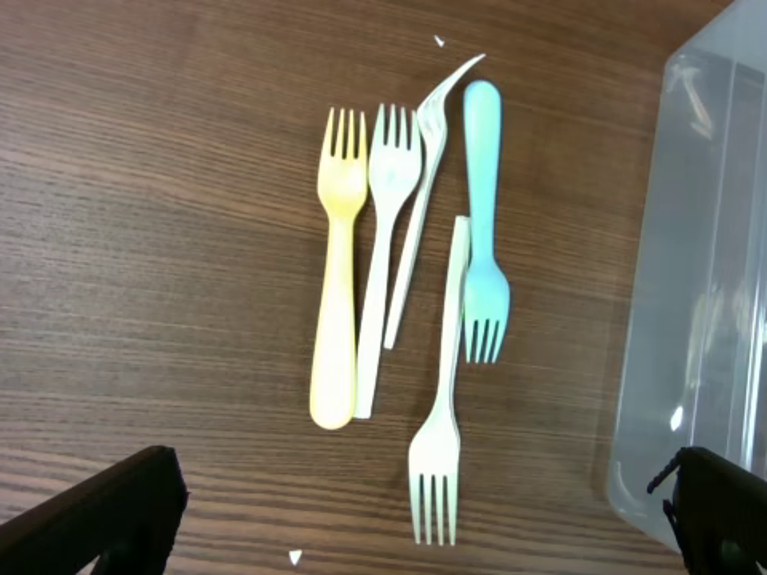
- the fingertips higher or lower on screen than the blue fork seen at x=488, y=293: Lower.
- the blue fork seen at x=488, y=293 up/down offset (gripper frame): Down: 5 cm.
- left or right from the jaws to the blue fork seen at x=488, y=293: Right.
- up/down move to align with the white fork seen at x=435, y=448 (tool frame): Down: 12 cm.
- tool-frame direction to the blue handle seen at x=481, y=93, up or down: Up.
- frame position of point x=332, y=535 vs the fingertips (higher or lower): Lower.
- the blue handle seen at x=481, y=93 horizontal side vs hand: Right.
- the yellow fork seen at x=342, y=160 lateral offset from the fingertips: Left: 5 cm.
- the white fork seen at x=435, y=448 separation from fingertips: 17 cm.
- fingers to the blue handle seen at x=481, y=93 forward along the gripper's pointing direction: 24 cm.
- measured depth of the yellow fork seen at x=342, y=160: 27 cm.
